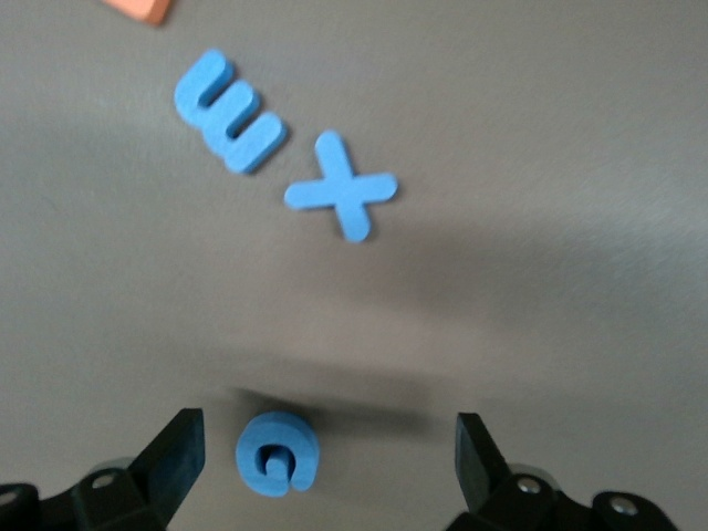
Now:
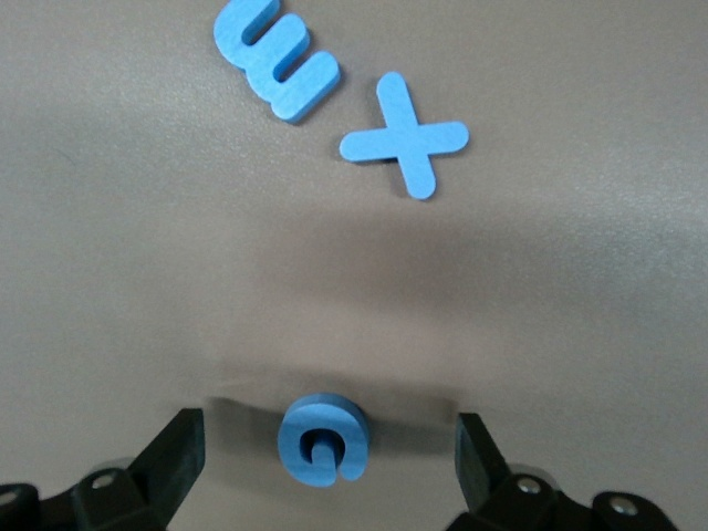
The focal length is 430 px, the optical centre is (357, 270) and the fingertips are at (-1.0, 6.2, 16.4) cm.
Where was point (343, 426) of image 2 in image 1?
[293, 442]
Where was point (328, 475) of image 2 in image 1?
[280, 486]
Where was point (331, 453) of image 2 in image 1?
[283, 465]
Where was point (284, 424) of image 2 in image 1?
[242, 438]
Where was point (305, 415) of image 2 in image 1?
[260, 431]
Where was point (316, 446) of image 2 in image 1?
[270, 459]
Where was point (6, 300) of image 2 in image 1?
out of view
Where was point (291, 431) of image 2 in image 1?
[247, 446]
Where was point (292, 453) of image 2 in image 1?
[248, 465]
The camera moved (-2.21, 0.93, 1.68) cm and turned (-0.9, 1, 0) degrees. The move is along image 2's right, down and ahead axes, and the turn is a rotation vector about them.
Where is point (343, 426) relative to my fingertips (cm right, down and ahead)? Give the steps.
Same point in image 1: (293, 442)
Lens distortion: small
Corrected for the turn = (293, 442) rotated by (0.9, -1, 0) degrees = (286, 435)
Parallax in x = 286 − 343 = -57 px
Pixels from centre = 286 − 357 = -71 px
Depth = (focal length × move right − pixels from centre × move ahead) ÷ parallax = (430 × (-2.21) − (-71) × 1.68) ÷ (-57) = (-950.3 − (-119.28)) ÷ (-57) = -831.02 ÷ (-57) = 14.6 cm
Right of the camera = (x − centre x) × depth ÷ focal length = (343 − 357) × 14.6 ÷ 430 = -0.5 cm
Down from the camera = (y − centre y) × depth ÷ focal length = (426 − 270) × 14.6 ÷ 430 = 5.3 cm
Offset = (right, down, depth) − fingertips = (-0.5, 5.3, 14.6) − (-1.0, 6.2, 16.4) = (0.5, -0.9, -1.8) cm
Is that point where the fingertips would close? maybe
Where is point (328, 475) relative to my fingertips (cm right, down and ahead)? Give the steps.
Same point in image 1: (280, 486)
Lens distortion: small
Corrected for the turn = (280, 486) rotated by (0.9, -1, 0) degrees = (273, 478)
Parallax in x = 273 − 328 = -55 px
Pixels from centre = 273 − 357 = -84 px
Depth = (focal length × move right − pixels from centre × move ahead) ÷ parallax = (430 × (-2.21) − (-84) × 1.68) ÷ (-55) = (-950.3 − (-141.12)) ÷ (-55) = -809.18 ÷ (-55) = 14.7 cm
Right of the camera = (x − centre x) × depth ÷ focal length = (328 − 357) × 14.7 ÷ 430 = -1.0 cm
Down from the camera = (y − centre y) × depth ÷ focal length = (475 − 270) × 14.7 ÷ 430 = 7.0 cm
Offset = (right, down, depth) − fingertips = (-1.0, 7.0, 14.7) − (-1.0, 6.2, 16.4) = (0.0, 0.8, -1.7) cm
Is that point where the fingertips would close? yes
